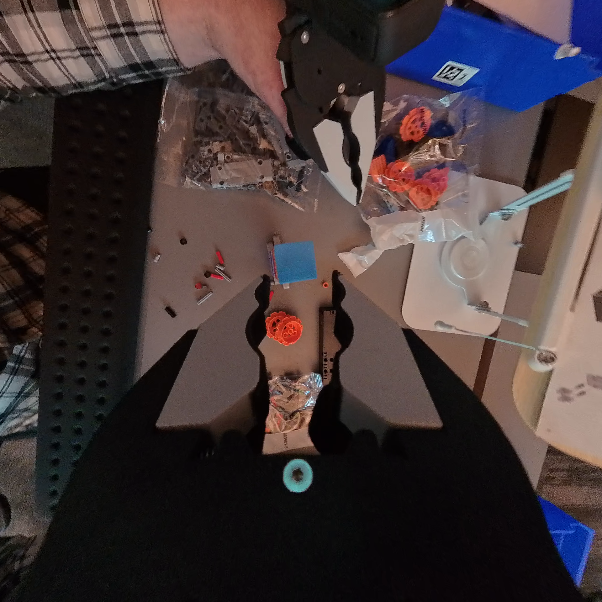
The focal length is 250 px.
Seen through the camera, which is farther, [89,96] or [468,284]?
[468,284]

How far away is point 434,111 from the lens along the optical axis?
0.312 m

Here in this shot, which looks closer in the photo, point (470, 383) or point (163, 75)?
point (163, 75)

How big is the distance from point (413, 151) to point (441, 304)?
21.5 centimetres

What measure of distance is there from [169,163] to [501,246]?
466mm

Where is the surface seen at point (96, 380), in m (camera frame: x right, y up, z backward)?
(-0.243, -0.095, -0.301)

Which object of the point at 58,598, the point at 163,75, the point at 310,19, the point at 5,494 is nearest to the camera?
the point at 58,598

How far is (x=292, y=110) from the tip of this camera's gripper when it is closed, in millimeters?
140

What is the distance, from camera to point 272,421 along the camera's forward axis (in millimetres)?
357

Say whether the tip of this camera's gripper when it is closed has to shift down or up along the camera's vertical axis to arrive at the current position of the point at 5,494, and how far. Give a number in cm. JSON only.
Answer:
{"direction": "down", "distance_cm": 78.4}

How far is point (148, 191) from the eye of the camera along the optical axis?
0.960 feet

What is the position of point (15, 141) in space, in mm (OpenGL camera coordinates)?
(-966, 539, -856)

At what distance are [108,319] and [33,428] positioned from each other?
0.386 meters

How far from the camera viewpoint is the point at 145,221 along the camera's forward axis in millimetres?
297

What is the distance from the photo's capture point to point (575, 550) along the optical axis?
361 millimetres

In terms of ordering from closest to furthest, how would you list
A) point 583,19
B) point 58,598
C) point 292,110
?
point 58,598 → point 292,110 → point 583,19

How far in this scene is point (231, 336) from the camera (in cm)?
8.9

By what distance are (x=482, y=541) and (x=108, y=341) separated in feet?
1.185

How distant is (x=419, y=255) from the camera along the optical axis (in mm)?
361

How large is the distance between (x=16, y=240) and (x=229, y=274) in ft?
0.957

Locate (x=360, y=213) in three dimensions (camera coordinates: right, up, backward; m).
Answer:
(0.074, 0.108, -0.313)

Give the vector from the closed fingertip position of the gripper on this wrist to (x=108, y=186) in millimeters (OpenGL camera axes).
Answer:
(-211, 110, -123)

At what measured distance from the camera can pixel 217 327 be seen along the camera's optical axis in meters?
0.093

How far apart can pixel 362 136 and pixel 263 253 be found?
6.72 inches

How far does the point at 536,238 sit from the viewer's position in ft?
1.275

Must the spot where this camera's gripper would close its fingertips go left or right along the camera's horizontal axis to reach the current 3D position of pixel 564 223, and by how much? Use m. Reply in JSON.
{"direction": "right", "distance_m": 0.217}

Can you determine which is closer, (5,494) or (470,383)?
(470,383)
